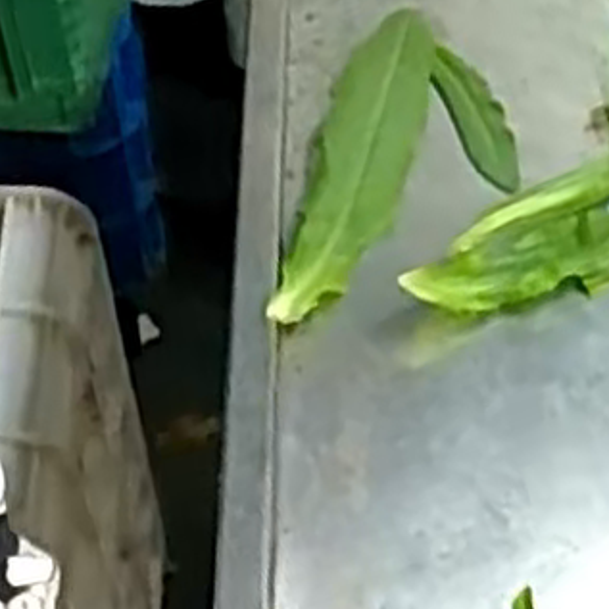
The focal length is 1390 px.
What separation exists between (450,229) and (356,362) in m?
0.08

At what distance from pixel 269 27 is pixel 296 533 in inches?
10.77

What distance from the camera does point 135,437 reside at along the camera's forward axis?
1.21 m

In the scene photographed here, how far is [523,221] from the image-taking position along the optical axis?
629 millimetres

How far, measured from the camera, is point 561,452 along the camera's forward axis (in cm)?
57.3

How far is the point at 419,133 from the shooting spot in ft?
2.19

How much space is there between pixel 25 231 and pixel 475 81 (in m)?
0.38

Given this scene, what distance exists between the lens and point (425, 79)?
68.3 centimetres

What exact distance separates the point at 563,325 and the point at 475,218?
0.229 feet

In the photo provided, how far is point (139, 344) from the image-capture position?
1541 millimetres

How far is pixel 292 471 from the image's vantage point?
0.56 meters

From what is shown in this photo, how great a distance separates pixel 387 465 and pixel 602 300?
0.414ft

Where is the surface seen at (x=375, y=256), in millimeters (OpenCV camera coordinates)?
(32, -22, 625)

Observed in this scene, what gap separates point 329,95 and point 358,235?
9.1 centimetres

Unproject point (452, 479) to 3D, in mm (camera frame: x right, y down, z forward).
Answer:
(61, 71, 565)

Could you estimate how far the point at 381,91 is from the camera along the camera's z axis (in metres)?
0.68

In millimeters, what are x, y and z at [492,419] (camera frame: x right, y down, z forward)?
(79, 49, 582)

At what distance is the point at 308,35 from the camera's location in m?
0.71
